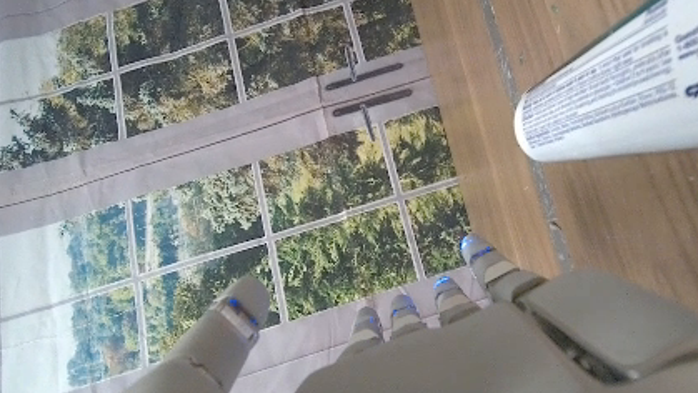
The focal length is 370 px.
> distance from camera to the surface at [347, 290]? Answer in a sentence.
Seen from the camera, the surface at [347, 290] lies at a depth of 20.1 inches.
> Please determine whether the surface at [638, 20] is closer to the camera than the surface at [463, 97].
yep
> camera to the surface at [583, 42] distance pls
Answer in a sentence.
Relative to the camera, the surface at [583, 42] sits at a depth of 7.0 inches.
